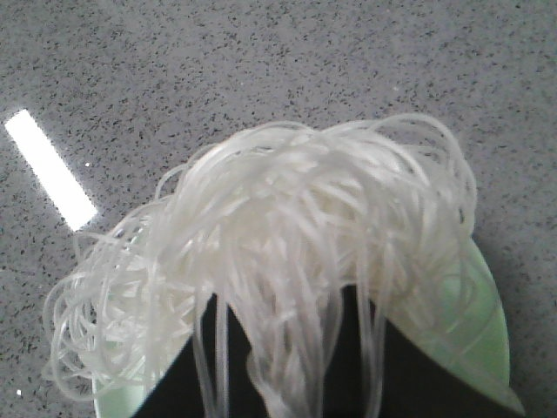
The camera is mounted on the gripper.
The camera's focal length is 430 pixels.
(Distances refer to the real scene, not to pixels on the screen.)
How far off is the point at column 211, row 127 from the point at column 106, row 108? Around 3.2 inches
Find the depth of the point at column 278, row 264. Around 4.1 inches
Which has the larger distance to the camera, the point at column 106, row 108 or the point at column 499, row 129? The point at column 106, row 108
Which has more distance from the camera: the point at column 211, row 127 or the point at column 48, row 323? The point at column 211, row 127
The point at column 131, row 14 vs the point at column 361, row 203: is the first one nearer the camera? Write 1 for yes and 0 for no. 0
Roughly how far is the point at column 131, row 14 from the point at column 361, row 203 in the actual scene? Around 11.4 inches
